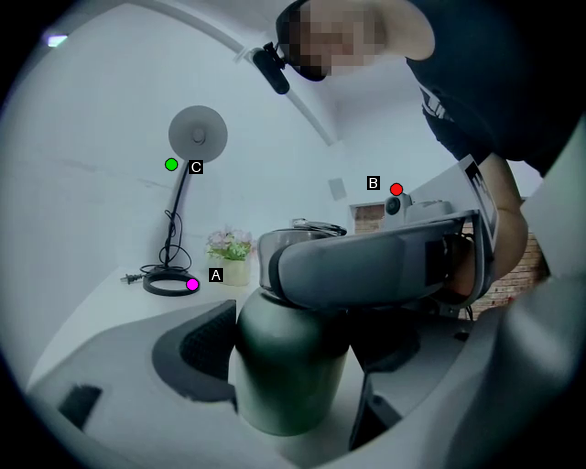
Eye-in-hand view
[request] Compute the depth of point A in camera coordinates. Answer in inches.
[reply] 12.5
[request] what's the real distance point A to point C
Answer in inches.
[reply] 16.6
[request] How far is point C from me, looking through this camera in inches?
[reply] 14.5
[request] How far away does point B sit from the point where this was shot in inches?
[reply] 43.2
